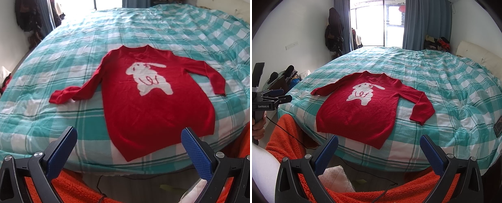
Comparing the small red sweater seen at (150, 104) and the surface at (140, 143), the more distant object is the small red sweater seen at (150, 104).
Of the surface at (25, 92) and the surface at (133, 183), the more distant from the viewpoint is the surface at (133, 183).
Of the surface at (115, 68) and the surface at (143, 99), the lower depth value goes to the surface at (143, 99).
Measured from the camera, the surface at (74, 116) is 33.7 cm away.
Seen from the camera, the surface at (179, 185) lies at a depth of 58.1 cm.
